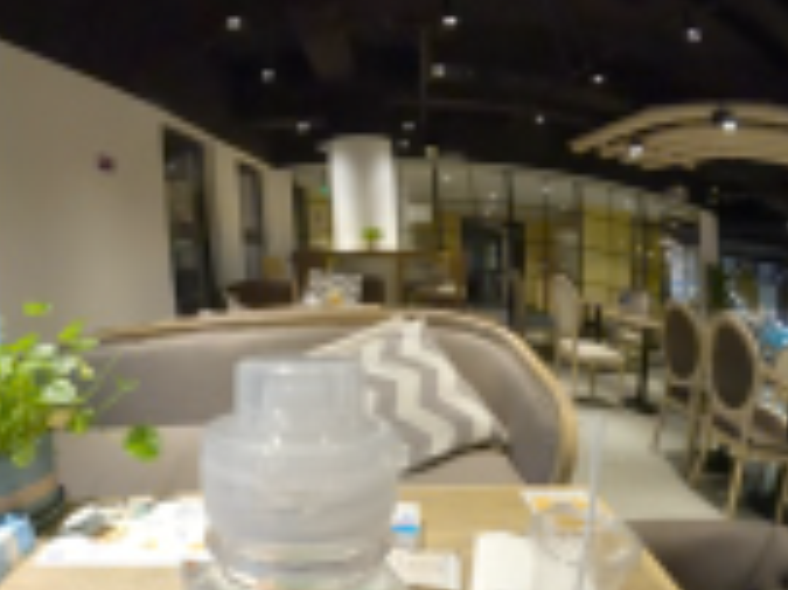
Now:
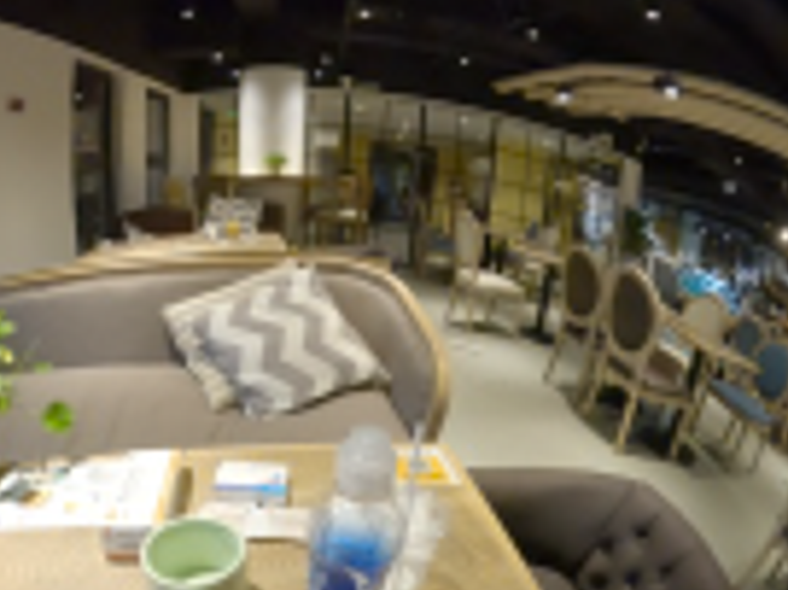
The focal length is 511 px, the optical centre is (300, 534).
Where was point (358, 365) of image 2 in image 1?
[477, 422]
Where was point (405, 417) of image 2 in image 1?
[529, 478]
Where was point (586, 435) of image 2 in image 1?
[699, 503]
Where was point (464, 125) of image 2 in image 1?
[547, 194]
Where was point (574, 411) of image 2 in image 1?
[684, 481]
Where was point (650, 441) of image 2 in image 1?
[757, 505]
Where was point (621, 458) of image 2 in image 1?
[733, 524]
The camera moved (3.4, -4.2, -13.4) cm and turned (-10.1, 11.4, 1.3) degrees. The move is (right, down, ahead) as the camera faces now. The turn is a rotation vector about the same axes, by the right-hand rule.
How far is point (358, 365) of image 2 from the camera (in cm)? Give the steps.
Match in image 1: (477, 422)
Lens distortion: too large to triangulate
Depth by eye ≈ 135.6 cm
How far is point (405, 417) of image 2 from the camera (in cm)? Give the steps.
Match in image 1: (529, 478)
Lens distortion: too large to triangulate
Depth by eye ≈ 132.6 cm
